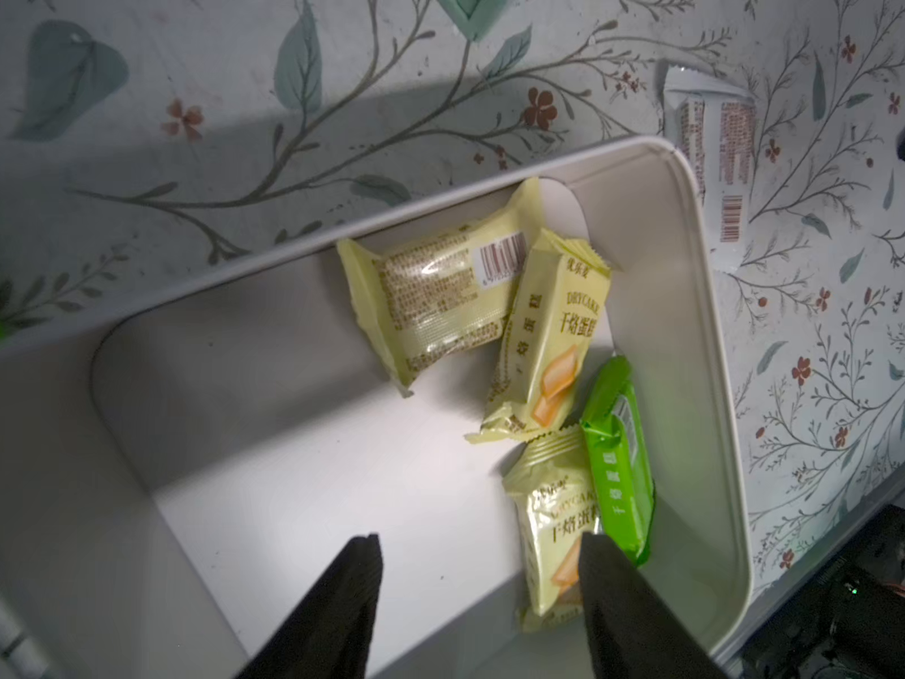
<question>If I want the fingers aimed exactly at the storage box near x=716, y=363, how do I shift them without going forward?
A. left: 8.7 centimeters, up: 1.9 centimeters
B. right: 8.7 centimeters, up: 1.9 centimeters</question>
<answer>B.</answer>
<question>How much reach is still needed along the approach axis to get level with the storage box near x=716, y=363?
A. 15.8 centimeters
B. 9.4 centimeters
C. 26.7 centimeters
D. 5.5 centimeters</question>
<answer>D.</answer>
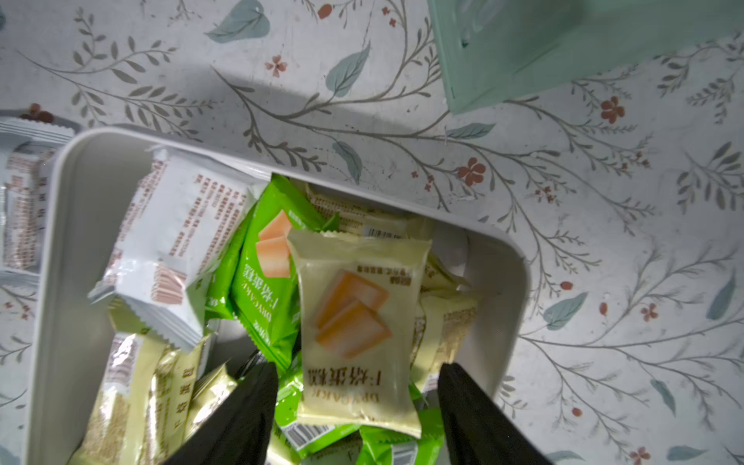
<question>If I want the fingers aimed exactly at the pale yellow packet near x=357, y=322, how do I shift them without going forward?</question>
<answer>left: 0.2 centimeters, up: 1.7 centimeters</answer>
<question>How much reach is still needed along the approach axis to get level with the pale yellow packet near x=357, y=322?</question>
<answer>0.8 centimeters</answer>
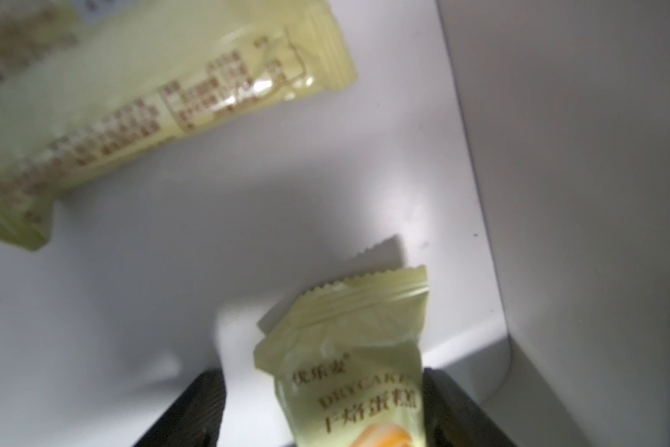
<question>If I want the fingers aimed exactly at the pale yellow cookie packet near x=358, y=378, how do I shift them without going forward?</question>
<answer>right: 1.0 centimeters, up: 2.0 centimeters</answer>
